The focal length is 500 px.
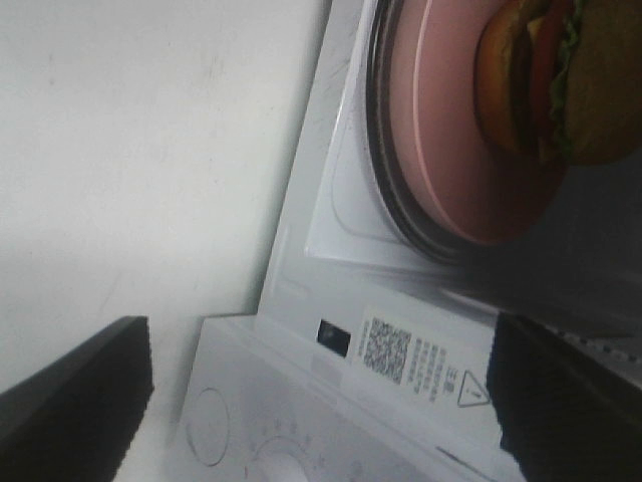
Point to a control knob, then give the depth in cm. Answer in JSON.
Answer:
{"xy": [282, 467], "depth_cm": 21.7}

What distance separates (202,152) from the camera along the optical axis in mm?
278

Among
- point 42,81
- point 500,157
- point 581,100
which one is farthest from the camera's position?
point 500,157

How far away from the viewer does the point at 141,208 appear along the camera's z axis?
262mm

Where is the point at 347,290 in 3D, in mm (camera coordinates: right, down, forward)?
(11, 29, 212)

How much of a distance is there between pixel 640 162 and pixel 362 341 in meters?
0.30

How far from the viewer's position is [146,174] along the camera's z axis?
26.0cm

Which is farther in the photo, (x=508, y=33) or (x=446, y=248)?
(x=446, y=248)

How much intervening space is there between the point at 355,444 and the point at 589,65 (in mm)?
230

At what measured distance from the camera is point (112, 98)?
243 millimetres

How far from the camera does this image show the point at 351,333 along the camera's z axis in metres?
0.21

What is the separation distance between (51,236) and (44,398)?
0.583ft

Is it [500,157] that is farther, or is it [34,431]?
[500,157]

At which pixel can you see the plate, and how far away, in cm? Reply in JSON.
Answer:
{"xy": [451, 132], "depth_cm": 31.0}

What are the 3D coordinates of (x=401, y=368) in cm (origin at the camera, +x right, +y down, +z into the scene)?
(2.9, 5.4, 18.4)

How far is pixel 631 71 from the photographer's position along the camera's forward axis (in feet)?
0.88

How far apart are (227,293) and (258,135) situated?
0.10 meters

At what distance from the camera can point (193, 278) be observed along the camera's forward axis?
0.946ft

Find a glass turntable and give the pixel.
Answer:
(386,151)

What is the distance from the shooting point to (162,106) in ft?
0.85
